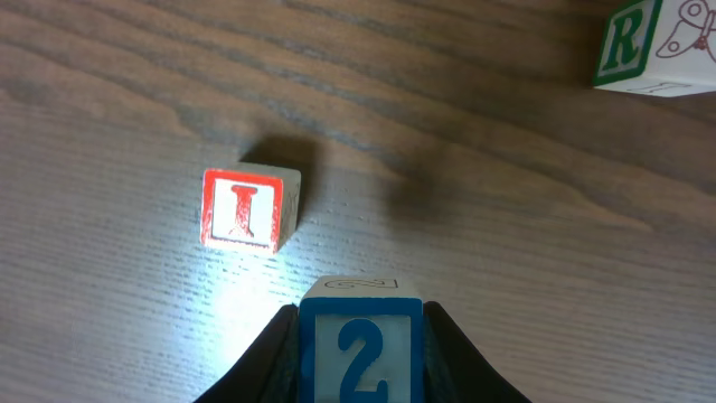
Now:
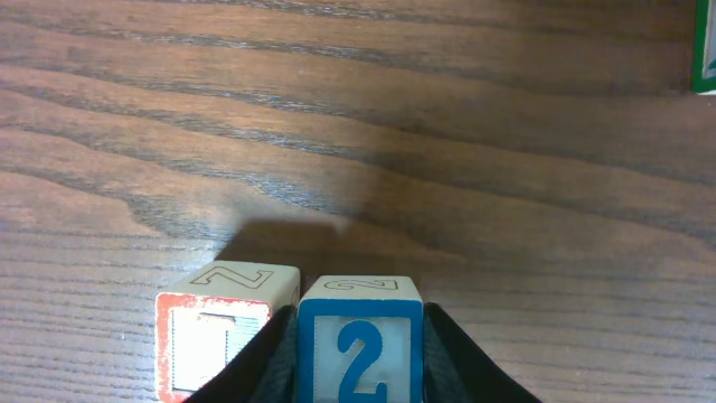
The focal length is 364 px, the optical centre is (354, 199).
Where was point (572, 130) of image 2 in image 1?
[506, 101]
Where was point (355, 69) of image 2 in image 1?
[359, 33]
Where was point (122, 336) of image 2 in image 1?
[160, 210]
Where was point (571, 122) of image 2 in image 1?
[507, 95]
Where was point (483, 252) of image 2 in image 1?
[432, 180]
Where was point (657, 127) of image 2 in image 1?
[565, 107]
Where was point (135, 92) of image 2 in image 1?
[193, 25]
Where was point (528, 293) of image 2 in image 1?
[459, 214]
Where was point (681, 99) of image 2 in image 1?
[584, 90]
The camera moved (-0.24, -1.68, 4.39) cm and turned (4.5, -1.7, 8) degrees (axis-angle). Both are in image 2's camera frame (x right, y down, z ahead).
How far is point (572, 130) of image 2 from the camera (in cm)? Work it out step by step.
Same point in image 1: (506, 101)
Lens distortion: small
Without the rotation = (506, 101) rotated by (-4.5, 1.7, -8) degrees = (502, 109)
Disparity in x = 502 − 572 = -70 px
Pixels from centre = 502 − 354 = 148 px
Depth = (focal length × move right − pixels from centre × move ahead) ÷ disparity = (364 × (-0.24) − 148 × 4.39) ÷ (-70) = (-87.36 − 649.72) ÷ (-70) = -737.08 ÷ (-70) = 10.5 cm
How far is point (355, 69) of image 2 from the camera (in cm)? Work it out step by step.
Same point in image 1: (359, 33)
Lens distortion: small
Without the rotation = (359, 33) rotated by (-4.5, 1.7, -8) degrees = (349, 66)
Disparity in x = 349 − 355 = -6 px, too small to triangulate
Depth by eye ≈ 10.9 cm
